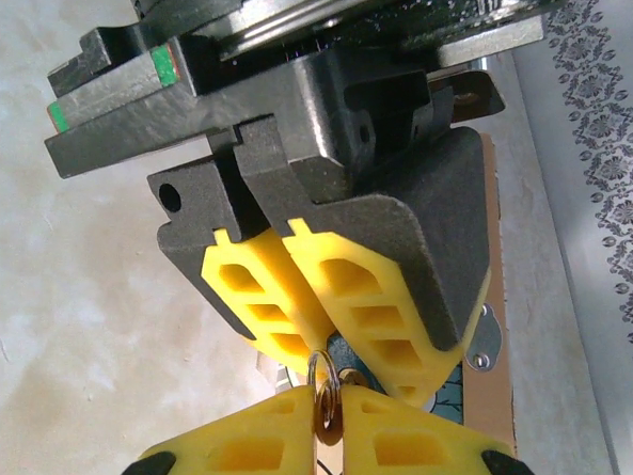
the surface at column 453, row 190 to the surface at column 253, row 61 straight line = 4.2 cm
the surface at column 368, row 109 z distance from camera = 6.9 cm
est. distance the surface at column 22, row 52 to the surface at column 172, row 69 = 19.1 cm
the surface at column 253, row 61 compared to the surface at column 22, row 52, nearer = the surface at column 253, row 61
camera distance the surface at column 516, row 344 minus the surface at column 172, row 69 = 33.2 cm
